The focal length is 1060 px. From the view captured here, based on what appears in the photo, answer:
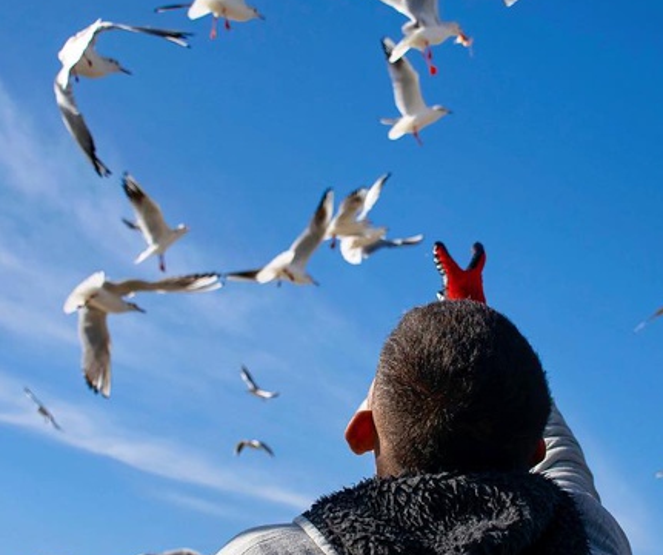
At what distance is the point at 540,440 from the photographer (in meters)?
1.81

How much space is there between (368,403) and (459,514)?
35 cm

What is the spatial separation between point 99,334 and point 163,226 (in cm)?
195

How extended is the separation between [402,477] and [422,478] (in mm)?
39

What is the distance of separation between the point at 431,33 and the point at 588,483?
6328 millimetres

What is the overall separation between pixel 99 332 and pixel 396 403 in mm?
3997

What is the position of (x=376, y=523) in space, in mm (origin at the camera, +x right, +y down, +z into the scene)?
(66, 365, 1564)

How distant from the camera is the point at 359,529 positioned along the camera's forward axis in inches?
61.4

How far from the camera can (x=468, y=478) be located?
1600 mm

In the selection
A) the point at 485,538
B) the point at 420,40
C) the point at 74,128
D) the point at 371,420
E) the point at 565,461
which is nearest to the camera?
the point at 485,538

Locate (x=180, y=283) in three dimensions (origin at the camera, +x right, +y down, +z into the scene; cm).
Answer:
(-68, 3, 482)

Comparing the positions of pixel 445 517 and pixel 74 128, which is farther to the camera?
pixel 74 128

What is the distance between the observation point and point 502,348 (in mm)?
1717

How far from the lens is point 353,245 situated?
28.7 feet

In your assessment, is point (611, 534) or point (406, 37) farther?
point (406, 37)

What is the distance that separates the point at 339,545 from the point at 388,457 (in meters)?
0.22

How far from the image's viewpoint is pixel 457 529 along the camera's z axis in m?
1.53

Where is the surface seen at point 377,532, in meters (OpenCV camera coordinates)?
(0.07, 0.37, 1.55)

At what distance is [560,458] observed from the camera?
90.4 inches

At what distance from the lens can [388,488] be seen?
5.28 feet

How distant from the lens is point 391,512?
158cm

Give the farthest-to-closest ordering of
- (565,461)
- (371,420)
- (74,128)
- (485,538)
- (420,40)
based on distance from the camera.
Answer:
(420,40), (74,128), (565,461), (371,420), (485,538)

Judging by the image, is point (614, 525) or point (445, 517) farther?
point (614, 525)
